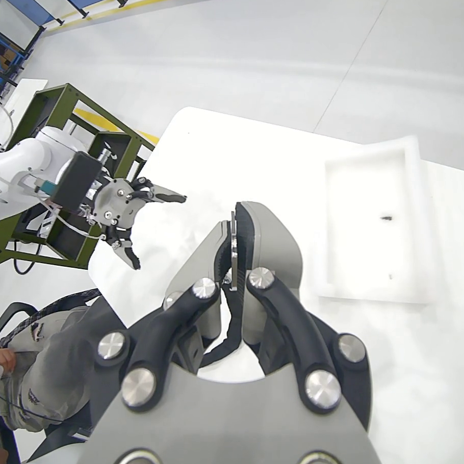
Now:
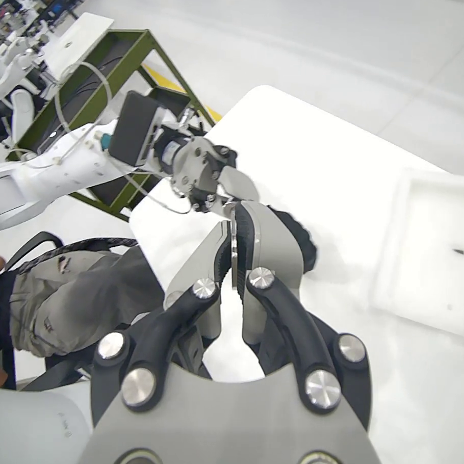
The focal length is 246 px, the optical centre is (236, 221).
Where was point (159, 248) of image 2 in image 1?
[119, 291]
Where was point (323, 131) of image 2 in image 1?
[244, 137]
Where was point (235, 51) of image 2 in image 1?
[172, 80]
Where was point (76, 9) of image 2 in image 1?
[17, 77]
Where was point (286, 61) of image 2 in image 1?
[221, 78]
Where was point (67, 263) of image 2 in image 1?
[40, 329]
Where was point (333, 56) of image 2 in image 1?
[262, 62]
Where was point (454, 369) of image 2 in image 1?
[412, 338]
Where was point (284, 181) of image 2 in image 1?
[219, 195]
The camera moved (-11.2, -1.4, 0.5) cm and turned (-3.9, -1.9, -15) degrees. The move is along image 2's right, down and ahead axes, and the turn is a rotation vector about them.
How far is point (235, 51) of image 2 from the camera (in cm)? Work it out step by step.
In image 1: (172, 80)
Lens distortion: too large to triangulate
Depth by eye ≈ 184.6 cm
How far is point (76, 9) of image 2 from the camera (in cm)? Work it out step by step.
In image 1: (17, 77)
Lens distortion: too large to triangulate
Depth by eye ≈ 457.9 cm
